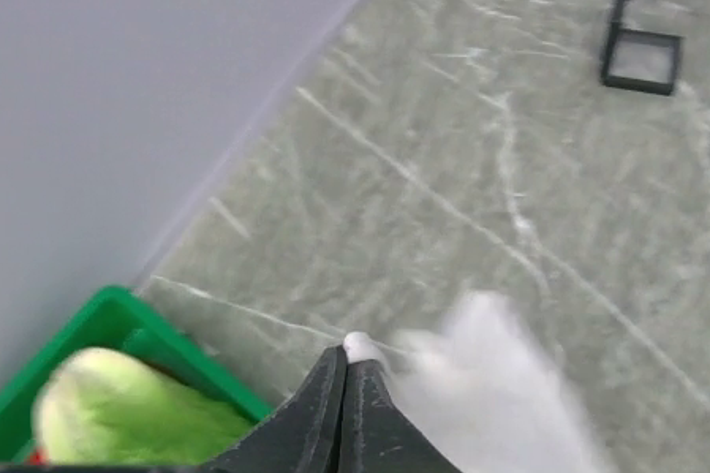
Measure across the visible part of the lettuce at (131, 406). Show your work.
Physical size: about 14.2 cm
Opposite edges: (33, 406), (231, 406)
Size in the image = 231 - 33 = 198 px
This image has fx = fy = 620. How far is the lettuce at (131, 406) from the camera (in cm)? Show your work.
Depth = focal length * physical size / size in the image = 620 * 14.2 / 198 = 44.5 cm
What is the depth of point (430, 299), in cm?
53.2
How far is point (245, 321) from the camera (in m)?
0.54
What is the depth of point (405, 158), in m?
0.59
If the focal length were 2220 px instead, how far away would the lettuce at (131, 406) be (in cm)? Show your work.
Depth = focal length * physical size / size in the image = 2220 * 14.2 / 198 = 159.2 cm
